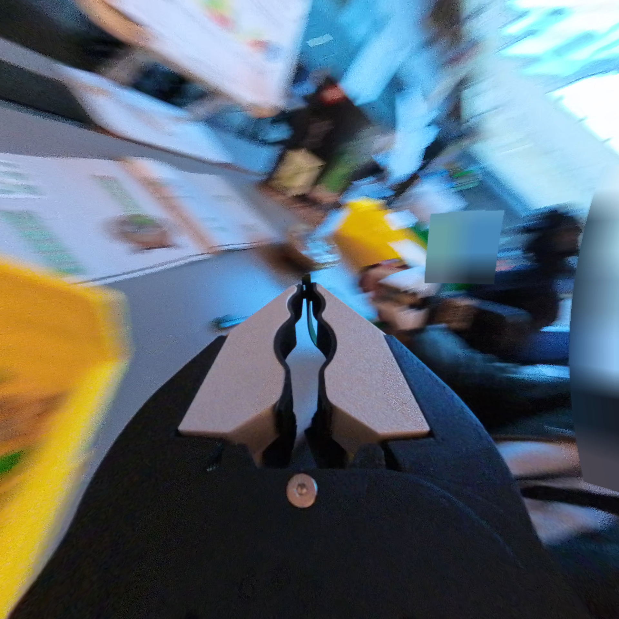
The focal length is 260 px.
Operator: The point at [213, 21] is how far from the camera in cm? Answer in a sentence.
Robot: In this image, the depth of the point at [213, 21] is roughly 37.9cm.
Operator: The point at [608, 11] is how far from the camera in cm? Answer in a sentence.
Robot: In this image, the depth of the point at [608, 11] is roughly 339.2cm.
Operator: The point at [267, 386] is how far from the camera in cm? Answer in a sentence.
Robot: In this image, the depth of the point at [267, 386] is roughly 7.6cm.
Operator: The point at [340, 330] is how far from the camera in cm? Answer in a sentence.
Robot: In this image, the depth of the point at [340, 330] is roughly 9.8cm.
